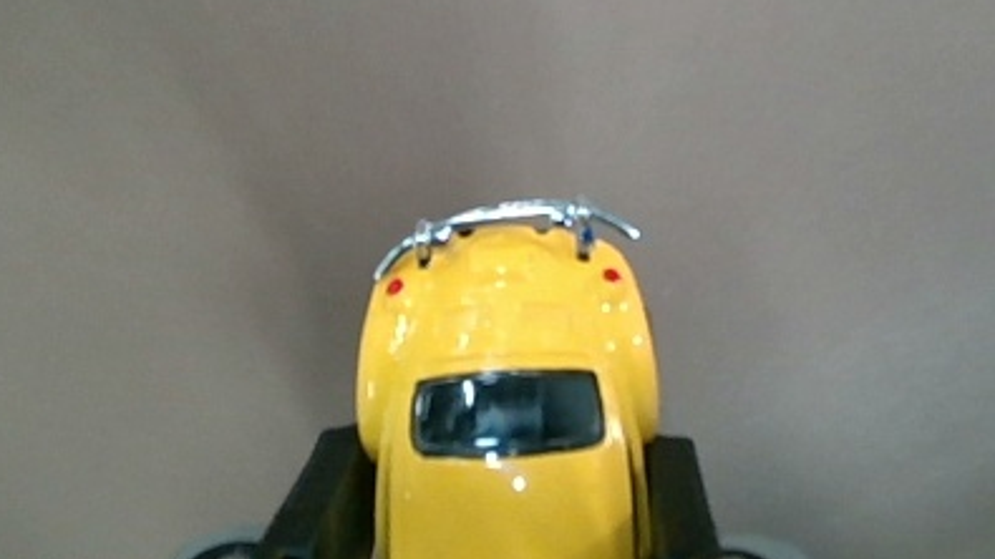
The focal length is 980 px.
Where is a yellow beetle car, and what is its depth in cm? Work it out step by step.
Pixel: (507, 401)
Edge pixels: (379, 467), (643, 467)
Apparent span = 643 − 379 = 264 px
Physical span ≈ 3.8 cm
Depth = focal length × physical span ÷ apparent span = 980 × 3.8 ÷ 264 = 14.1 cm
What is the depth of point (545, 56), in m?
0.229
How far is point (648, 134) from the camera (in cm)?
23.1
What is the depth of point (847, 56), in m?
0.229
